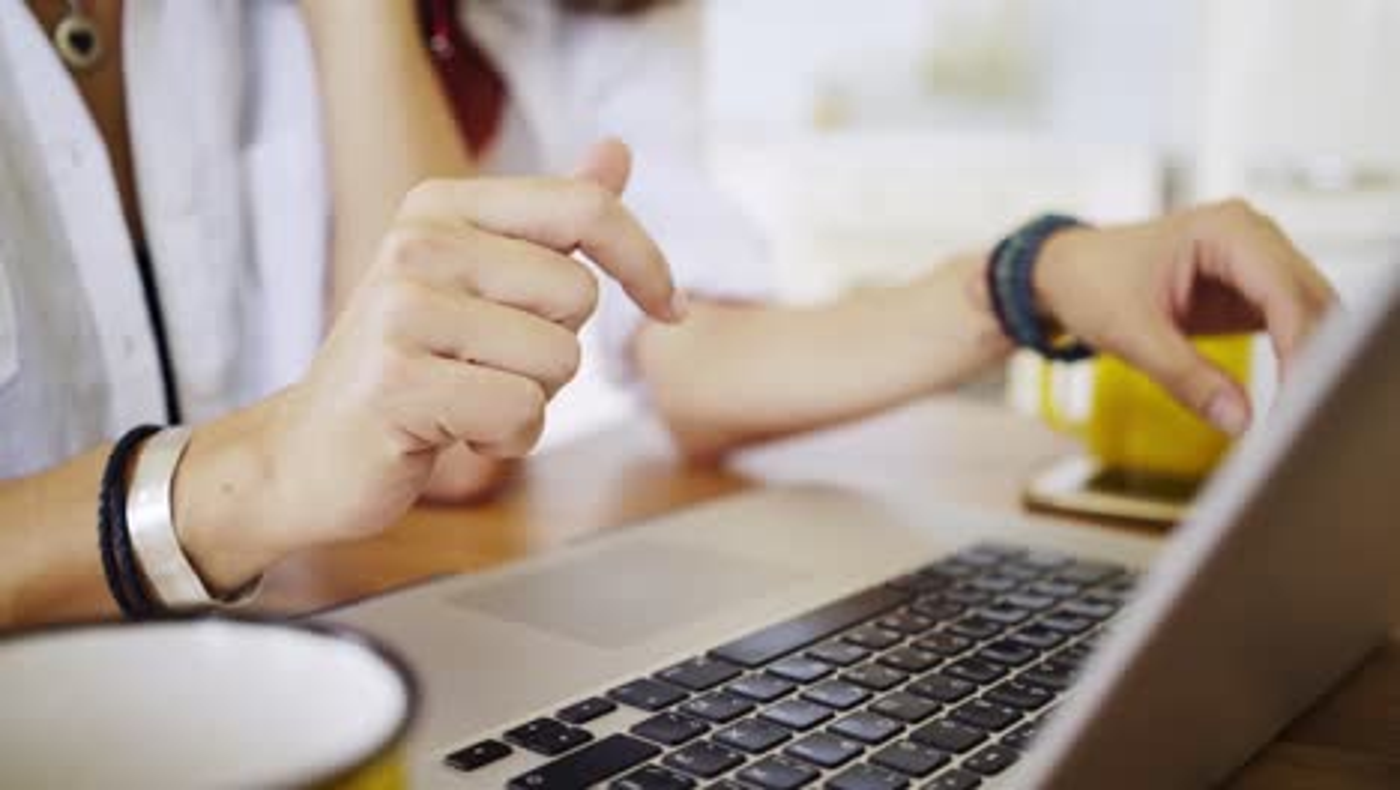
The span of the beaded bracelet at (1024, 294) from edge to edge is 2.2 inches.
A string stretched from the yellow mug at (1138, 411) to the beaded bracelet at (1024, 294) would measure 3.9 inches.
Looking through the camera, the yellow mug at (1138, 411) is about 38.9 inches away.
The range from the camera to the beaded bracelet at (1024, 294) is 36.6 inches.
